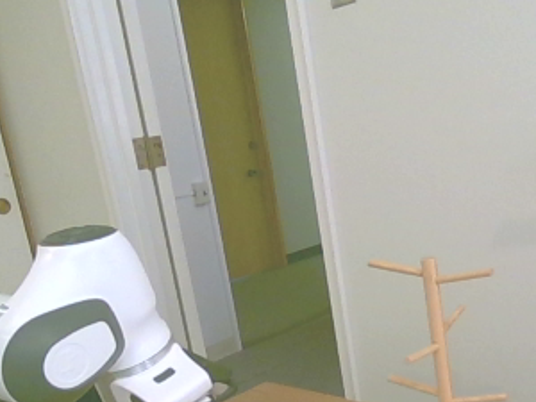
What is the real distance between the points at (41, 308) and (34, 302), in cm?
0.8
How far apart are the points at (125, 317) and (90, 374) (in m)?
0.066
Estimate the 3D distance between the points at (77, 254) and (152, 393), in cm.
14.5
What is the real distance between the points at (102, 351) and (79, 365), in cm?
2.4
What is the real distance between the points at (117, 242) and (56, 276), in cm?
6.3
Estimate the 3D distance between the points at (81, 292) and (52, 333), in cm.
5.1
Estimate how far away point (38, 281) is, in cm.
60.6
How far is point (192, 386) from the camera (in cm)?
67.1
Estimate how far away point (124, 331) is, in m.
0.645
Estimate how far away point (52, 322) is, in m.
0.584
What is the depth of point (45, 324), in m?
0.581
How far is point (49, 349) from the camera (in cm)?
57.5
